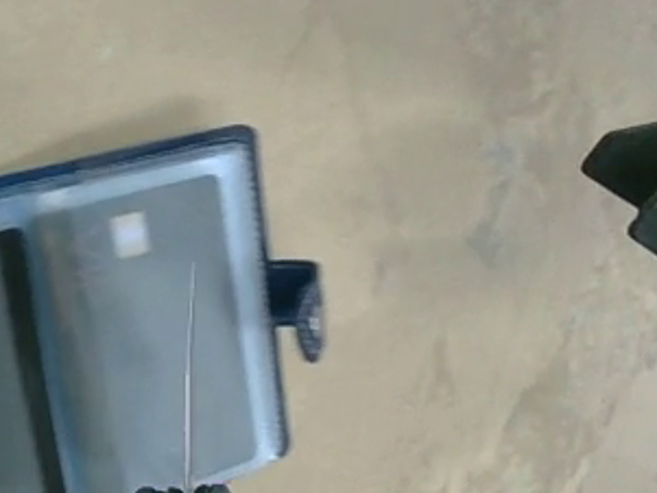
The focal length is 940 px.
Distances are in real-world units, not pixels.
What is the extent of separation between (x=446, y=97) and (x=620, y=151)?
140 mm

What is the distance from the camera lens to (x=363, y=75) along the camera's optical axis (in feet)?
1.13

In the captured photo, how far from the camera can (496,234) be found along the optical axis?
0.44 m

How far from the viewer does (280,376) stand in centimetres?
27.8

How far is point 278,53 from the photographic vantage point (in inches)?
12.05

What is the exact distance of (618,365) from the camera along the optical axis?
1.918 feet

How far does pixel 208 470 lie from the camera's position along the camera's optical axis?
0.868ft

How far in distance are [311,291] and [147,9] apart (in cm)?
9.1

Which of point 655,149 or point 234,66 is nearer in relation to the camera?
point 655,149

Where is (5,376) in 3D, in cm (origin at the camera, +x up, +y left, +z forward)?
(-3.1, 7.7, 21.6)

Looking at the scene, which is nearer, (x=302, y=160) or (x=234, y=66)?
(x=234, y=66)

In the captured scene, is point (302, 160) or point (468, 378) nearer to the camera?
point (302, 160)

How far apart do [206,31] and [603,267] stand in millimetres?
335

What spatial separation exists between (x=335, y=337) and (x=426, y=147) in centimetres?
9.0

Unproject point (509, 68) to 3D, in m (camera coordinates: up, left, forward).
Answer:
(0.077, -0.078, 0.431)

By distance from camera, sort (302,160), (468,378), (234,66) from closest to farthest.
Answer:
(234,66) < (302,160) < (468,378)

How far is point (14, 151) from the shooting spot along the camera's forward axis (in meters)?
0.23

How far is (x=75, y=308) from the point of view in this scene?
0.23 metres

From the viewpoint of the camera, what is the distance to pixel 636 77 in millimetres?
555

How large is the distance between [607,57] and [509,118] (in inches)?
4.51

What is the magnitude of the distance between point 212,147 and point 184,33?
3.9 centimetres

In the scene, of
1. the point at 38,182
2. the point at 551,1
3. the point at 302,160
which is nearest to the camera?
the point at 38,182

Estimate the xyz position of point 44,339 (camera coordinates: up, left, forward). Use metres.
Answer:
(-0.023, 0.070, 0.225)
